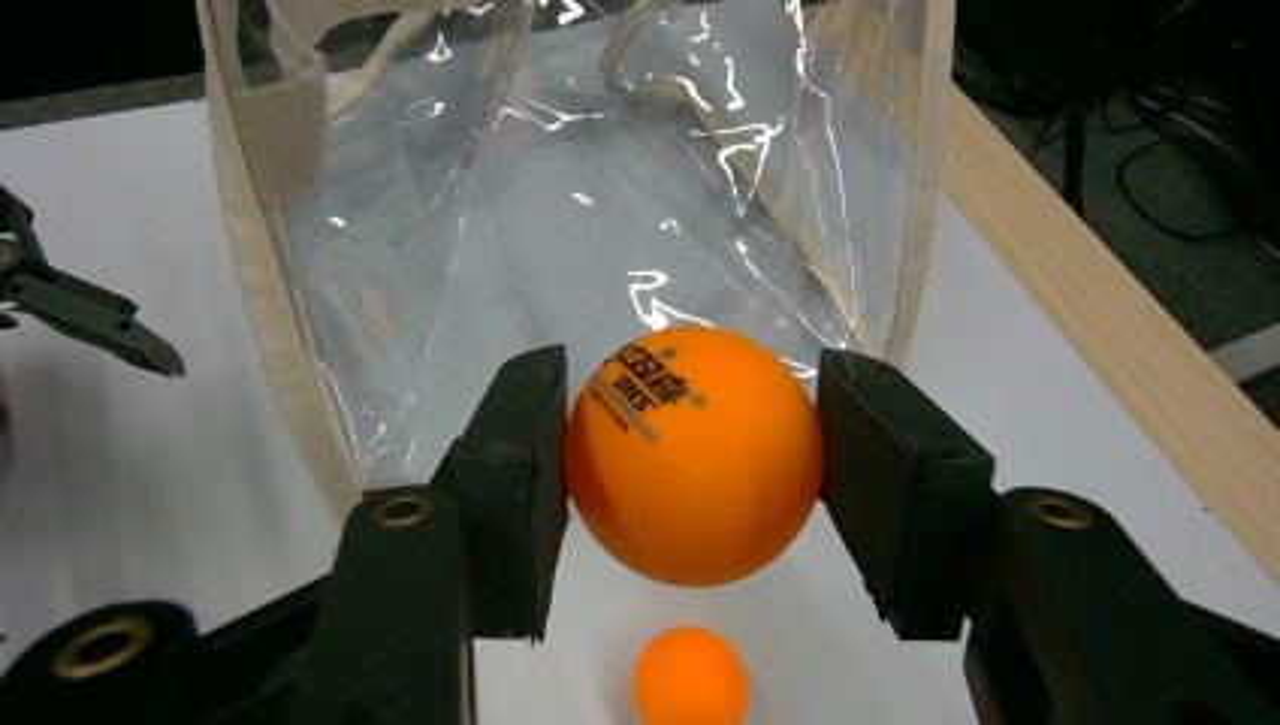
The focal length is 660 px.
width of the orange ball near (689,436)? About 1.3 in across.
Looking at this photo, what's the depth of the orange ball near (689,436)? Close to 2.8 in.
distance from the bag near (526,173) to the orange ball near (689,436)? Straight line: 12.2 in.
